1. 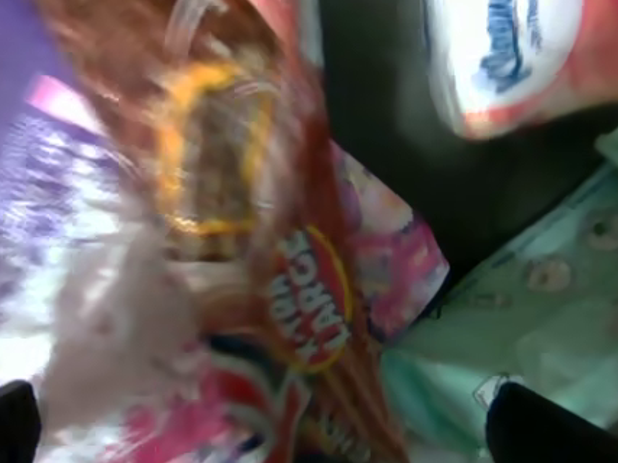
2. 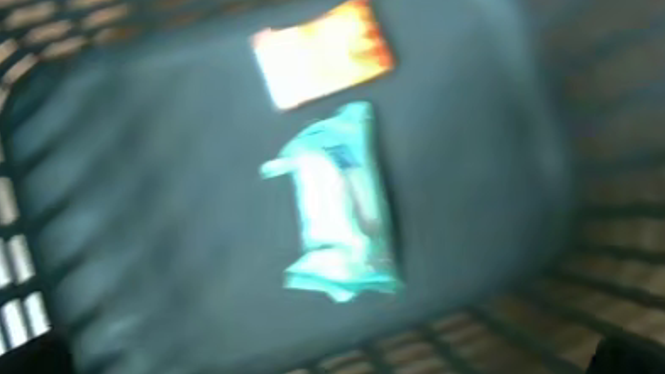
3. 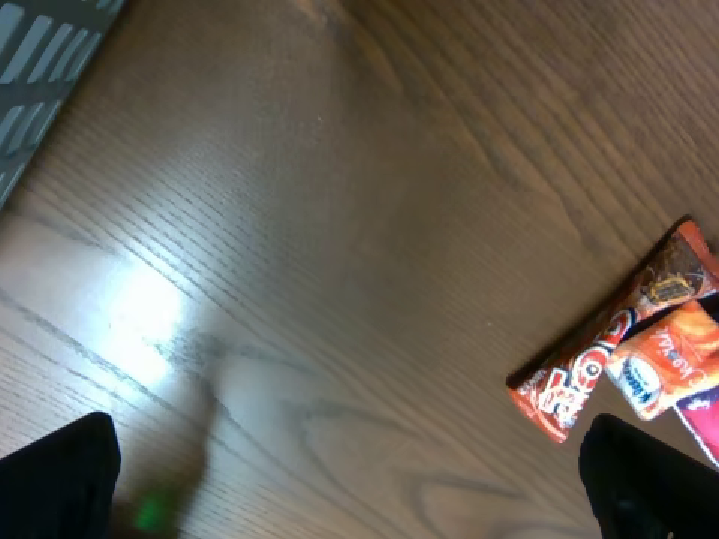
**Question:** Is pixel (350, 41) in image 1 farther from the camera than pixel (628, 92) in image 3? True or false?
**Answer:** false

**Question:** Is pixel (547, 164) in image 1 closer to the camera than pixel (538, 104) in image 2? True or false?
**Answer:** true

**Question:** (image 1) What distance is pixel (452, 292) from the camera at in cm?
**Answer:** 14.3

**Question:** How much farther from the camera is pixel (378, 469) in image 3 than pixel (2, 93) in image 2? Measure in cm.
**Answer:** 4.9

